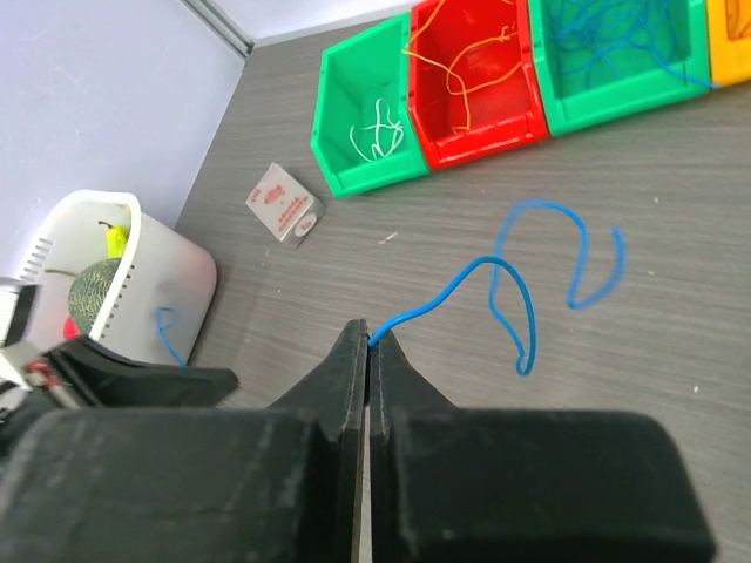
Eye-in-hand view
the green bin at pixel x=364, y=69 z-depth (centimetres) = 56
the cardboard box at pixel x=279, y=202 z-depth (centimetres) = 58
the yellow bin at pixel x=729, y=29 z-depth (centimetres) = 33
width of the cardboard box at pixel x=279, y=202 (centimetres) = 7
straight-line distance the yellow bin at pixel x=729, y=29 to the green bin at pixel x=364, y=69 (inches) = 14
